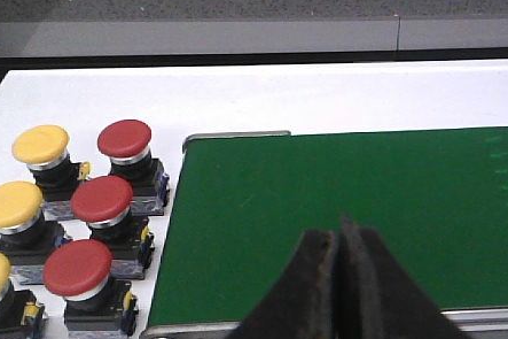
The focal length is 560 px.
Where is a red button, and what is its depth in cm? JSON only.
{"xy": [78, 266], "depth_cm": 33.1}
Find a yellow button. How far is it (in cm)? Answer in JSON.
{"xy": [40, 144], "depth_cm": 41.0}
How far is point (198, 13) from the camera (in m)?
0.561
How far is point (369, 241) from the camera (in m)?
0.105
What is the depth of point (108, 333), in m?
0.358
